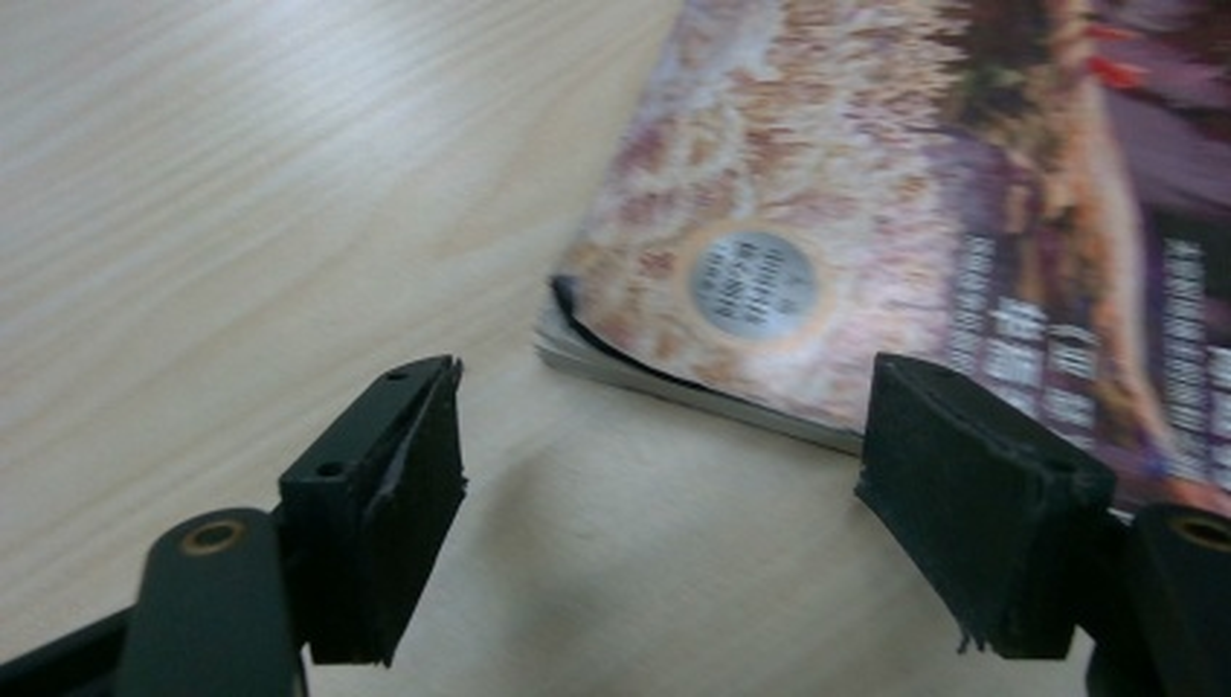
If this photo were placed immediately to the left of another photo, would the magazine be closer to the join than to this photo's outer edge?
Yes.
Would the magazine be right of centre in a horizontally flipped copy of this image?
No.
